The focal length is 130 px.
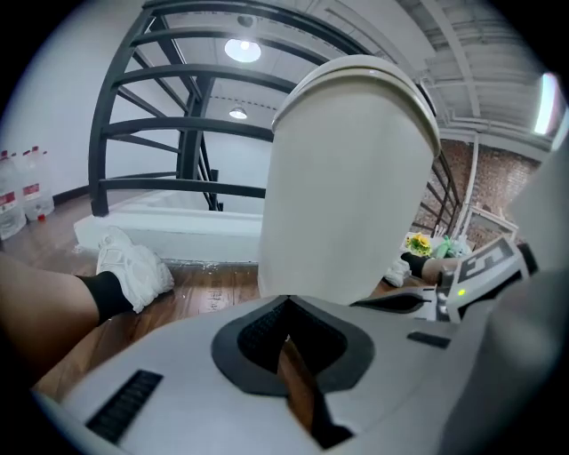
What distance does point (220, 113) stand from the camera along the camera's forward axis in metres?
2.79

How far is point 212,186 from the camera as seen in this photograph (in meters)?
0.35

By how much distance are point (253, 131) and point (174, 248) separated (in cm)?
40.1

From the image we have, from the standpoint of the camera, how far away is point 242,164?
2.73 m

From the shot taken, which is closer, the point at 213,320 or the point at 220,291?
the point at 213,320

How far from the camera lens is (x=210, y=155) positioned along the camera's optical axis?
2442 millimetres

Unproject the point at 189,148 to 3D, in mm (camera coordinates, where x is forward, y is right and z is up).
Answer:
(906, -826, 695)

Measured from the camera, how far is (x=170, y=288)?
8.70 inches

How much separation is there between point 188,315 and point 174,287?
8.8cm

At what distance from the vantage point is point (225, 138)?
96.12 inches

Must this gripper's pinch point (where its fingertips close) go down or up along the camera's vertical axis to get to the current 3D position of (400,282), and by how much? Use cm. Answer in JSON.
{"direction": "down", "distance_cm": 15.1}

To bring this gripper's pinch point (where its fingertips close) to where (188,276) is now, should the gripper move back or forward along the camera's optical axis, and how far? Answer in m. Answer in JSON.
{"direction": "forward", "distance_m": 0.178}

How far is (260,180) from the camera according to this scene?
9.763ft

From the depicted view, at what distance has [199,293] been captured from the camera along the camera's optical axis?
0.842 feet

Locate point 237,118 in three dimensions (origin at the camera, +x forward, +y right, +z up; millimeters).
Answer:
(3001, -1343, 3104)

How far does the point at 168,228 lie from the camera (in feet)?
0.98

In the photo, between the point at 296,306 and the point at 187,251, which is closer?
the point at 296,306

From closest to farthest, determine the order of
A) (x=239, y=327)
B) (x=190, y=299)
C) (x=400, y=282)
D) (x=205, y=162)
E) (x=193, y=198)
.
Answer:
(x=239, y=327)
(x=190, y=299)
(x=400, y=282)
(x=193, y=198)
(x=205, y=162)

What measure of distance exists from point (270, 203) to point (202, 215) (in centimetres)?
37.9

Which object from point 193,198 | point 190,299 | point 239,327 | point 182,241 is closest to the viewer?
point 239,327

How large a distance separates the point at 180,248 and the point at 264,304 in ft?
1.18

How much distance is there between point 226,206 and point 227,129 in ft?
9.27

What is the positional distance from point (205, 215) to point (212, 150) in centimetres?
286.4

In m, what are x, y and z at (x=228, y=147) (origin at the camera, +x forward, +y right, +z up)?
(2.519, -1.237, 1.794)

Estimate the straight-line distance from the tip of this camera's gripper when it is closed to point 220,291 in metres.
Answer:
0.25

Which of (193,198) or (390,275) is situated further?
(193,198)

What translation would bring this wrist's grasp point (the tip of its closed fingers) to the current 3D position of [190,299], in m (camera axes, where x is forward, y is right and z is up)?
(0.128, -0.216, -0.099)
